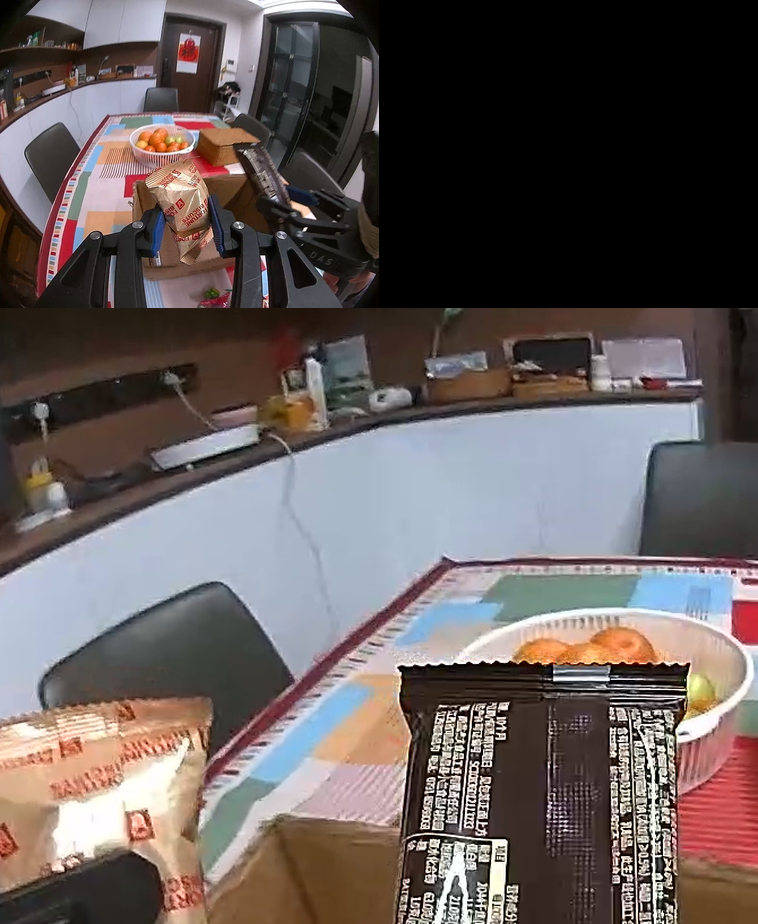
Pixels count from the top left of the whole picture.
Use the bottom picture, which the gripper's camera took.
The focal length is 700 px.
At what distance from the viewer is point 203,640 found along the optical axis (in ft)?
3.269

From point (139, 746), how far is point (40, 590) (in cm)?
104.4

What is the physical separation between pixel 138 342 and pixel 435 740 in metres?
1.897

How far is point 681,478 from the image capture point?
59.37 inches

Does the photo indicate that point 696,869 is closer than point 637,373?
Yes

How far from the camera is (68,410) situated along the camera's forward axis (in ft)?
5.038

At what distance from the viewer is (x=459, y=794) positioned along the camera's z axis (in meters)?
0.123

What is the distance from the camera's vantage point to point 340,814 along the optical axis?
54.9 cm

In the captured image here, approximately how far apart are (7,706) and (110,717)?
99.3 cm

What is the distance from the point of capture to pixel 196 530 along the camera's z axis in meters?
1.381

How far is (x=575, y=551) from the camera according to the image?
1.933 meters

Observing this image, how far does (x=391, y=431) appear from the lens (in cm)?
205.2

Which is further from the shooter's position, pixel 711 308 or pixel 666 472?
pixel 711 308

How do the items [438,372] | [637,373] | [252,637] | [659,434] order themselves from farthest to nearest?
[438,372] → [637,373] → [659,434] → [252,637]

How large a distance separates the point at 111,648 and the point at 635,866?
0.896 meters

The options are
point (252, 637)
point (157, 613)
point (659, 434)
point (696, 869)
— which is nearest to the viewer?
point (696, 869)

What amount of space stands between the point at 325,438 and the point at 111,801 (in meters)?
1.710

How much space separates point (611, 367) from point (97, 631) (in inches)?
61.97

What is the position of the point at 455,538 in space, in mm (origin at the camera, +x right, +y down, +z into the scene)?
(221, -236, 2091)

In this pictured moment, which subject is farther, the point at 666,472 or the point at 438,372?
the point at 438,372

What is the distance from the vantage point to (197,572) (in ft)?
4.532

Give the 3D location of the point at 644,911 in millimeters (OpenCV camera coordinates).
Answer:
(43, 48, 101)

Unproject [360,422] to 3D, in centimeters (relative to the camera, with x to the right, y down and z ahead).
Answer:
(-7.0, -55.3, 194.2)
